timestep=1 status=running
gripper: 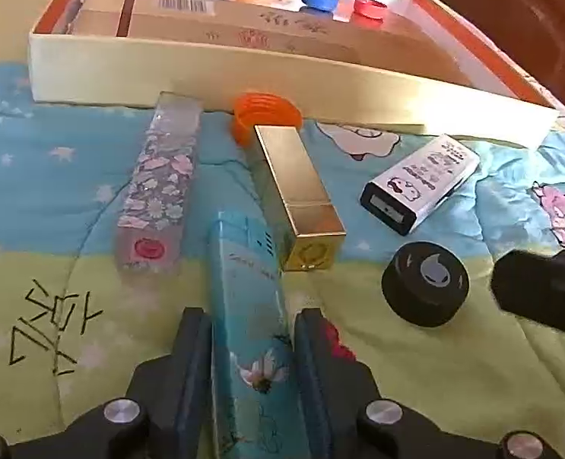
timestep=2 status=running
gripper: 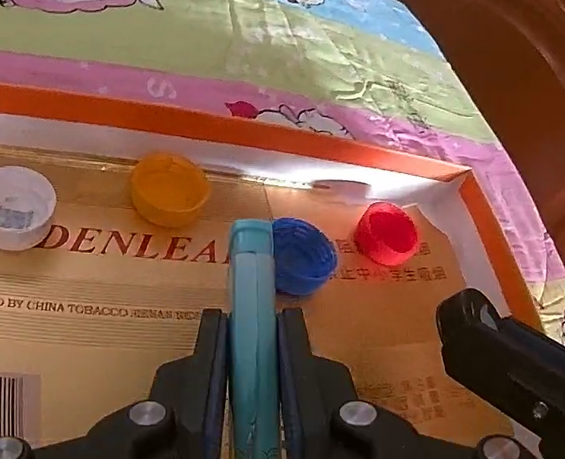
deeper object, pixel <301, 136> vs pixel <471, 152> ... pixel <471, 152>
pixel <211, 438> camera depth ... 0.08 metres
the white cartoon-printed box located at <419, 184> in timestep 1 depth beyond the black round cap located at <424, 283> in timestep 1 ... 0.04 metres
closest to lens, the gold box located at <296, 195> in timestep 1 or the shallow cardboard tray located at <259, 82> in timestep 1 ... the gold box
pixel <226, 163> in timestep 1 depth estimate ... 0.19 metres
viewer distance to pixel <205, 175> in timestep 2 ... 0.20 metres
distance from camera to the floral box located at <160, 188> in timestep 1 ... 0.14 metres
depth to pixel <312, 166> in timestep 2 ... 0.21 metres
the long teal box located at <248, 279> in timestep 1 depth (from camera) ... 0.13 metres
